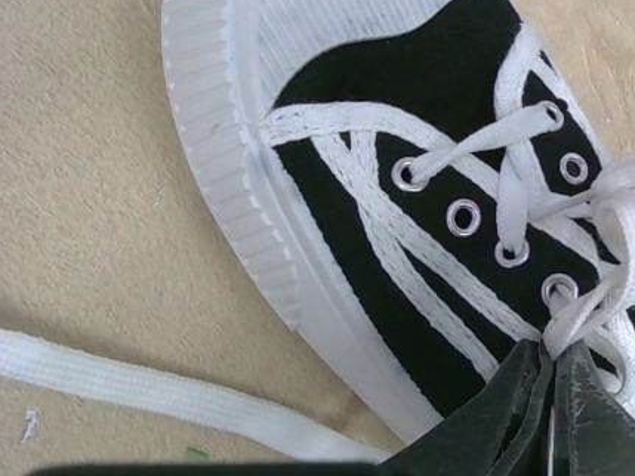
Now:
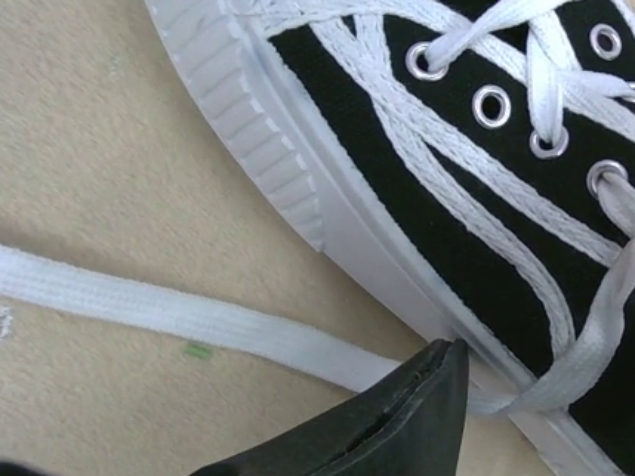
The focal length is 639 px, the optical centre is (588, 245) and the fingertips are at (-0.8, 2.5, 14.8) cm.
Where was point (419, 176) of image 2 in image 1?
[392, 275]
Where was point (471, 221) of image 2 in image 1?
[435, 317]
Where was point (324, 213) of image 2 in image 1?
[303, 298]
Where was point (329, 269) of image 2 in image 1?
[302, 350]
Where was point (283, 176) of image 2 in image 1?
[269, 263]
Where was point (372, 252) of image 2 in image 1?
[341, 336]
